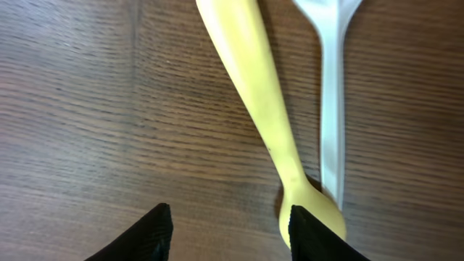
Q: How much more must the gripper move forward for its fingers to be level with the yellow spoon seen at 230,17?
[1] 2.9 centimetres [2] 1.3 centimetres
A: 1
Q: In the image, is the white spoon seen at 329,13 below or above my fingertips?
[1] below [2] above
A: 2
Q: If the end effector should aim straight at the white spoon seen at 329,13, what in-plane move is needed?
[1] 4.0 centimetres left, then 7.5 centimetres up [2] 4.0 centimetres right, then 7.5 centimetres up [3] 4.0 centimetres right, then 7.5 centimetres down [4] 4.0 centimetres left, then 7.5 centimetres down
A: 2
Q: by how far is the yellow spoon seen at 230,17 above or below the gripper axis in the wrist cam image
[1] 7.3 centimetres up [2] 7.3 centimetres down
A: 1
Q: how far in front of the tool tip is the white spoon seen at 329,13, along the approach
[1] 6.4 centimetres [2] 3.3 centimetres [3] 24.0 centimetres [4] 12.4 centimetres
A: 2
